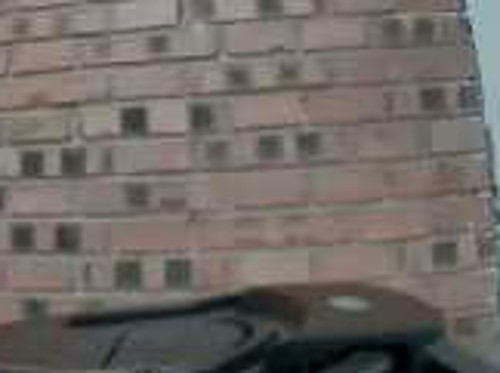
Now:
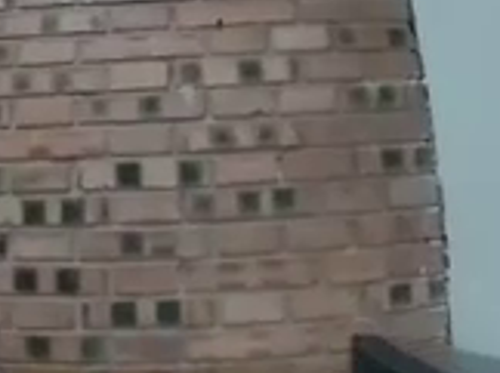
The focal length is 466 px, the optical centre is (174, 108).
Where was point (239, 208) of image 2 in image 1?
[258, 154]
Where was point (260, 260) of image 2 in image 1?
[283, 213]
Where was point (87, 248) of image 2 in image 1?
[90, 201]
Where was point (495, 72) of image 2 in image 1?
out of view
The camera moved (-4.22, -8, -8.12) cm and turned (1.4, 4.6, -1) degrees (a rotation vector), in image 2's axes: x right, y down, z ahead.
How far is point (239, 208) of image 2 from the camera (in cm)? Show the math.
In image 1: (258, 154)
Lens distortion: small
Corrected for the turn = (258, 154) rotated by (-1.4, -4.6, 1) degrees = (219, 166)
Parallax in y = 166 - 208 = -42 px
Pixels from centre = 166 - 108 = 58 px
Depth = (focal length * move down - pixels from centre * move ahead) / parallax = (466 * (-8) - 58 * (-8.12)) / (-42) = (-3728 - (-470.96)) / (-42) = -3257.04 / (-42) = 77.5 cm
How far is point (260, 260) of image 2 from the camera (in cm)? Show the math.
In image 1: (283, 213)
Lens distortion: too large to triangulate
Depth: about 76.2 cm
